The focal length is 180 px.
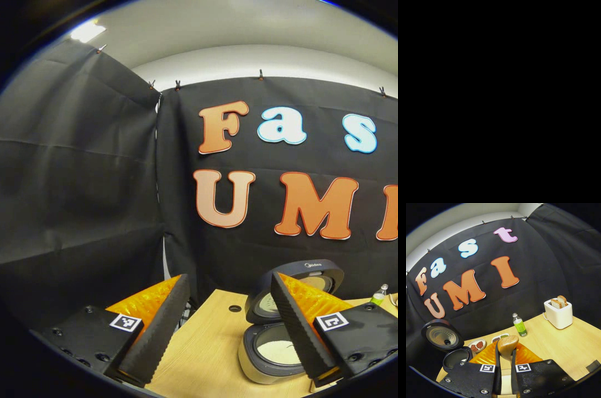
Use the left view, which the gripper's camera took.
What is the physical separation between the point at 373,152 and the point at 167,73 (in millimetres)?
1445

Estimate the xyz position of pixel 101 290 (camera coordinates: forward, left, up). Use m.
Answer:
(0.584, 0.444, -0.435)

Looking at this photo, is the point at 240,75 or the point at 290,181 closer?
the point at 290,181

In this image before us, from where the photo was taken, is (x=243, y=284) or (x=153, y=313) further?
(x=243, y=284)

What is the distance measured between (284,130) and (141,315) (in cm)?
88.6

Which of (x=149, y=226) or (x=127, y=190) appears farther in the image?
(x=149, y=226)

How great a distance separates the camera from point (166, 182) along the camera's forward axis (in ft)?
3.407

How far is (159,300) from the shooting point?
10.3 cm

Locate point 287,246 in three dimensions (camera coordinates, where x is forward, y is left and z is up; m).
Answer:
(0.716, -0.404, -0.251)

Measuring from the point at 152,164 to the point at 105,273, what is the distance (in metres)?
0.723

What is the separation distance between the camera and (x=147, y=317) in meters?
0.080

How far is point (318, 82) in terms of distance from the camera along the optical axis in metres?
0.590

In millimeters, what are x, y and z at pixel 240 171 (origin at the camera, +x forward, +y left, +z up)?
(816, -196, 152)

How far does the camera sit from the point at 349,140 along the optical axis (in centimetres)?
55.4

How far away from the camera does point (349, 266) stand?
1.806 feet

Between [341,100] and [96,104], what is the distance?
3.903ft

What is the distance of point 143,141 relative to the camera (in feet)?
3.058

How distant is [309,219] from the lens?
662 millimetres

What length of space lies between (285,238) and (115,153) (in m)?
0.915

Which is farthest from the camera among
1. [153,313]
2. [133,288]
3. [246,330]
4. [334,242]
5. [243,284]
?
[243,284]

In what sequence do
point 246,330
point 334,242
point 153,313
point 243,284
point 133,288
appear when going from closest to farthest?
point 153,313 < point 246,330 < point 334,242 < point 133,288 < point 243,284

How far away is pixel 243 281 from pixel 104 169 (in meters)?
0.944

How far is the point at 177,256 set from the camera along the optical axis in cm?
107.6
